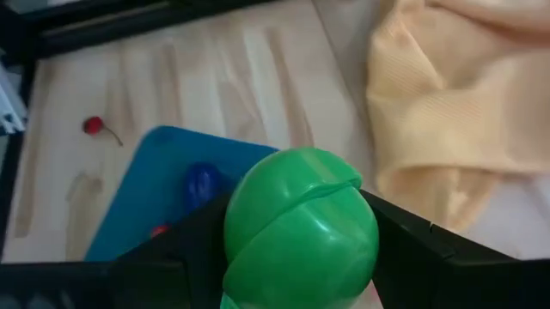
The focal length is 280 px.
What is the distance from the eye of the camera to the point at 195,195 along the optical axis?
0.770 feet

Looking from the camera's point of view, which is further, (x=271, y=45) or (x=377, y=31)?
(x=271, y=45)

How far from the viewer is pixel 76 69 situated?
0.353 metres

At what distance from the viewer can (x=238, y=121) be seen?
0.984 ft

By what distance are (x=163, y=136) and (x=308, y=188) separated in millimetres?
190

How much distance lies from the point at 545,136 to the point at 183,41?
0.387 meters

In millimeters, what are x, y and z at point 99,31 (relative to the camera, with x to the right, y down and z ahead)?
(-226, -158, 359)

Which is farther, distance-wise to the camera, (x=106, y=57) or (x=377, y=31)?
(x=106, y=57)

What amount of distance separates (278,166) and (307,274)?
3.1cm

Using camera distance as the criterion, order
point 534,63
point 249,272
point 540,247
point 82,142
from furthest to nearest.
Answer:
point 82,142
point 534,63
point 540,247
point 249,272

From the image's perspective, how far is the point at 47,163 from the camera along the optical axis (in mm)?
301

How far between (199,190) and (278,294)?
0.173 m

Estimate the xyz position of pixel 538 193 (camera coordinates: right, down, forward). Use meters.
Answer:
(0.230, 0.035, 0.240)

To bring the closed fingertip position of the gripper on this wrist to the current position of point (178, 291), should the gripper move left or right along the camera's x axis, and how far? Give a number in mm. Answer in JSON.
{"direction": "left", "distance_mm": 29}

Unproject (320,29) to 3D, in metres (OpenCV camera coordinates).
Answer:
(0.058, -0.152, 0.341)

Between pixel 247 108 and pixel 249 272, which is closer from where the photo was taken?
pixel 249 272

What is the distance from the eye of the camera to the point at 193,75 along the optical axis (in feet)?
1.087

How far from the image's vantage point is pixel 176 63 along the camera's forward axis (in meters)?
0.341

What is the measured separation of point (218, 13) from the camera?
14.42 inches

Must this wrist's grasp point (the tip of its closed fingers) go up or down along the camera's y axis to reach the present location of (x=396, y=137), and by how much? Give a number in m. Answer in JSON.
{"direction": "up", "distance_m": 0.032}

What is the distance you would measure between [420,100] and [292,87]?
12.9cm

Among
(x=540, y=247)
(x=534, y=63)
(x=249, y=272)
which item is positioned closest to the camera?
(x=249, y=272)

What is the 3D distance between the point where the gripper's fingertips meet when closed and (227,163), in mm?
144

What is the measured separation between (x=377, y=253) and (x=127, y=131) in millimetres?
301

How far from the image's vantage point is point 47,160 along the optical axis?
11.92 inches

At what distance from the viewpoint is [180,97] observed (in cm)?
32.0

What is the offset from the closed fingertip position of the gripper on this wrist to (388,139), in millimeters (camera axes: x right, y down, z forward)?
(91, -31, 137)
